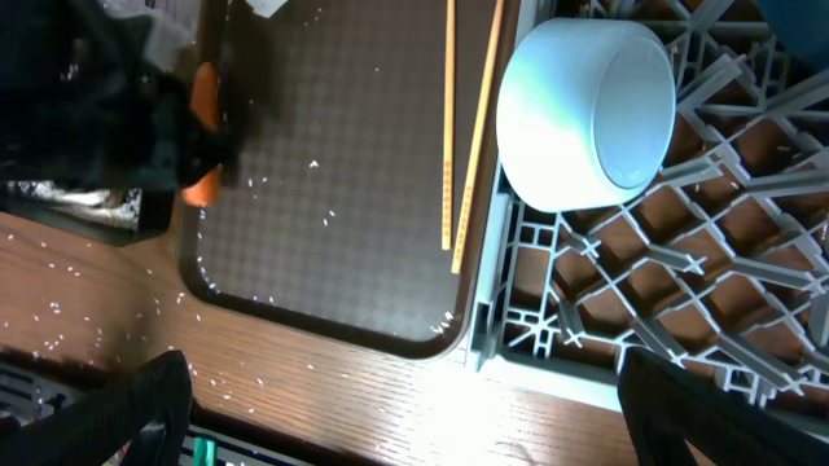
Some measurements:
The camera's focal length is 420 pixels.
[request] Tell me whether the jaws would still fall short of the white bowl at [583, 109] once pushed 0.06 meters along their axis. Answer yes or no.
[reply] yes
[request] is the gripper right of the white bowl at [583, 109]
Answer yes or no.
[reply] no
[request] Going by the picture from the wrist, should the gripper shift up or shift down to point at the white bowl at [583, 109]?
[reply] up
